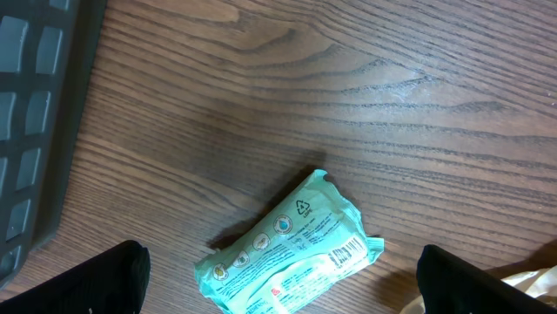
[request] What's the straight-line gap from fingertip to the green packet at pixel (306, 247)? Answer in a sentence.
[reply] The green packet at pixel (306, 247) is located 10.4 cm from the end effector's fingertips.
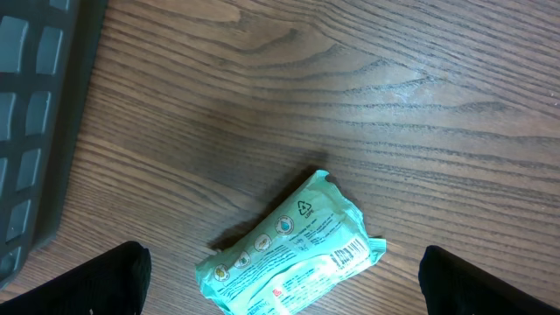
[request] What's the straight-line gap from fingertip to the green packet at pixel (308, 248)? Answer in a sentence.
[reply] The green packet at pixel (308, 248) is located 10.3 cm from the end effector's fingertips.
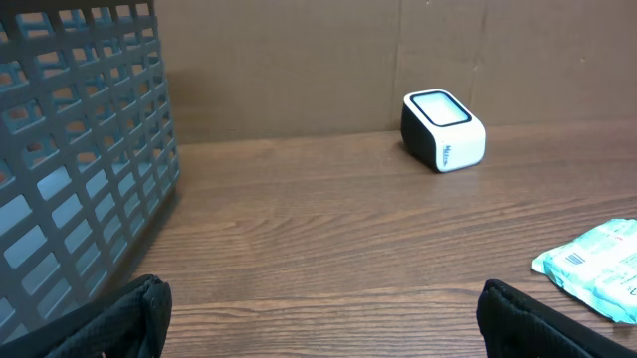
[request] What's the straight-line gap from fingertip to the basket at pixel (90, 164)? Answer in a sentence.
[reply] The basket at pixel (90, 164) is located 23.3 cm from the end effector's fingertips.
